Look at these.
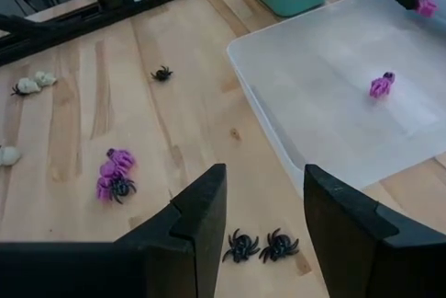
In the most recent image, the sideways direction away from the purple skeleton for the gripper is left.
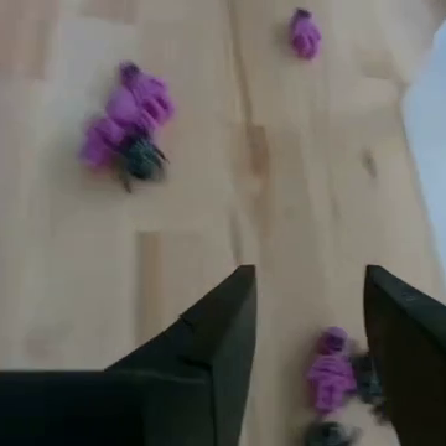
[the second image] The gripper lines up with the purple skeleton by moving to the right.
